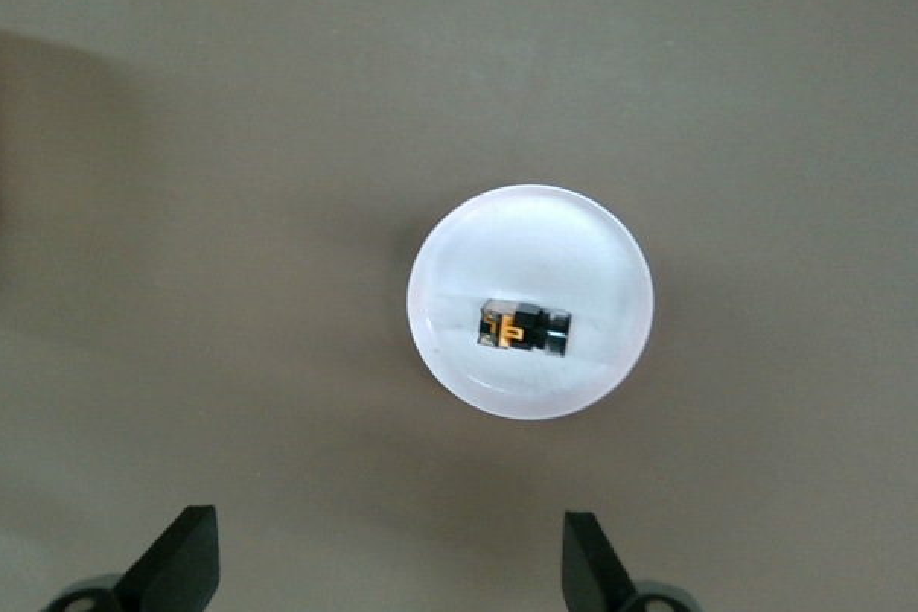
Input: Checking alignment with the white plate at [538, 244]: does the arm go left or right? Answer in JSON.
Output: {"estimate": "right"}
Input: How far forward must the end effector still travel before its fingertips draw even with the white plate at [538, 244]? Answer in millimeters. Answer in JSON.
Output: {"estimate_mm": 292}
